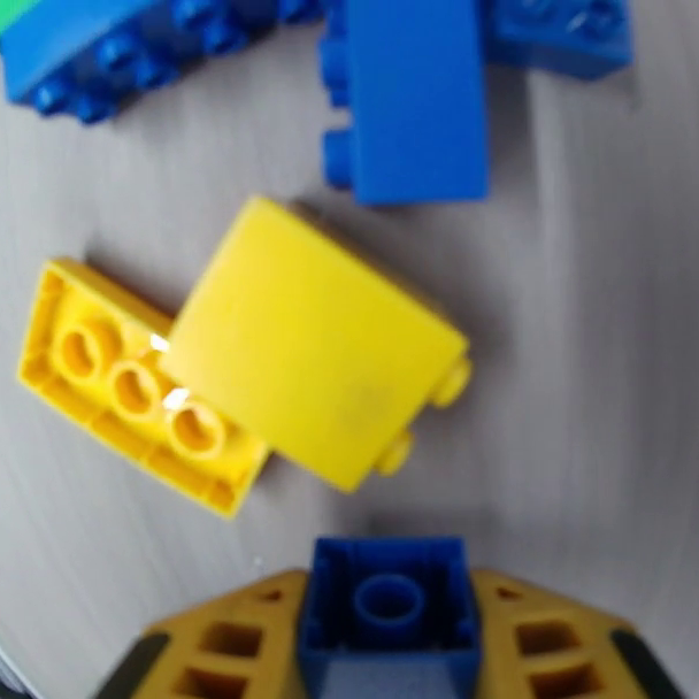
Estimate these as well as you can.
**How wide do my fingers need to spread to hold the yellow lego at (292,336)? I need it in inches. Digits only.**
1.5

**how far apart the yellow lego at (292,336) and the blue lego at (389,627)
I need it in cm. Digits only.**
5.4

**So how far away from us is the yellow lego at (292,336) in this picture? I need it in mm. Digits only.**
70

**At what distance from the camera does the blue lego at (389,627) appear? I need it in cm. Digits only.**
7.6

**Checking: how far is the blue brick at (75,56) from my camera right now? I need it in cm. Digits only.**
5.4

